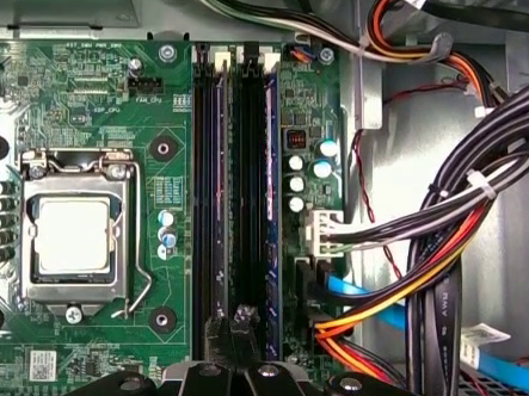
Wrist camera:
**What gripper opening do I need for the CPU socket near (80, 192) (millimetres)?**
49 millimetres

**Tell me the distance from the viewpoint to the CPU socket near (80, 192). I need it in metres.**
0.205 metres

